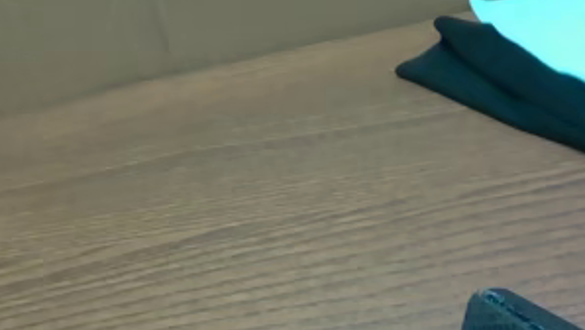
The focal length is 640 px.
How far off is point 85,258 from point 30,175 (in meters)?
0.145

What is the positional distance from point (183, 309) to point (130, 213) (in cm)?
11.2

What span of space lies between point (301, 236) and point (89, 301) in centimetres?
13.4

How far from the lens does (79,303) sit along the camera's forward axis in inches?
15.03

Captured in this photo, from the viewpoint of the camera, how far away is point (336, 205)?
1.373ft

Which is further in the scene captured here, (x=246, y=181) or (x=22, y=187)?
(x=22, y=187)

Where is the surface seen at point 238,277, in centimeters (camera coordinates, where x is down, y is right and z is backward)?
(6.5, -3.3, -37.9)

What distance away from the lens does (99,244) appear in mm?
426

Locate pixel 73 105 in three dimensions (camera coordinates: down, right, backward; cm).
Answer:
(-5.9, -22.3, -62.5)

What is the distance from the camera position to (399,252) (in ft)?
1.231

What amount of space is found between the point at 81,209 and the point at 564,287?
309 mm

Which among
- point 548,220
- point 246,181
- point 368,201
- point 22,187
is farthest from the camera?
point 22,187

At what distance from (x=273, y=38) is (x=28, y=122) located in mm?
261

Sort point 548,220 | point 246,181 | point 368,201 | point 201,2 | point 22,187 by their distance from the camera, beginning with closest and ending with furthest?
point 548,220 < point 368,201 < point 246,181 < point 22,187 < point 201,2

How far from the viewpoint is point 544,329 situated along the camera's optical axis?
0.087m

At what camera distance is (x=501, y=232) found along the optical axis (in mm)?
375

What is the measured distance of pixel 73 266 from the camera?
0.411m

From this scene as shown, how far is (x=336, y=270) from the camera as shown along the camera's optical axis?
37.1cm

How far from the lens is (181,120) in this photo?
1.805 ft

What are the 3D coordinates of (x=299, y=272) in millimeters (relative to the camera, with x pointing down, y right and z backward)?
(59, 2, -376)

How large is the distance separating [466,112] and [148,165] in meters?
0.237

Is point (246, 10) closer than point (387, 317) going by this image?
No

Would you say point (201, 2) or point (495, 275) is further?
point (201, 2)
